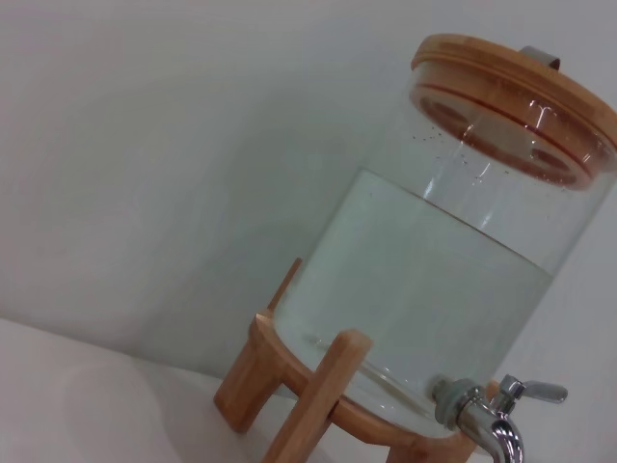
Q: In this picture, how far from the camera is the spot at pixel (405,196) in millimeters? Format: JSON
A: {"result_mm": 341}
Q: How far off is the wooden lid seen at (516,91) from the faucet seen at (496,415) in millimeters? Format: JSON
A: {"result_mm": 179}
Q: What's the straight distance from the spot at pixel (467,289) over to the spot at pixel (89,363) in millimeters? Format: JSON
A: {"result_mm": 278}
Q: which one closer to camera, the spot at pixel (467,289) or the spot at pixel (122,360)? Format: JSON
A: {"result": "spot at pixel (467,289)"}
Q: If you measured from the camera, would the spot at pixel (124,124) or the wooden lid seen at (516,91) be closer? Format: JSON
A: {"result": "wooden lid seen at (516,91)"}
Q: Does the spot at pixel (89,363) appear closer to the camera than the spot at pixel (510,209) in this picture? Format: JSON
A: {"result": false}
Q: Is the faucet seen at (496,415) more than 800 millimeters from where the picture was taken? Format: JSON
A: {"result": false}
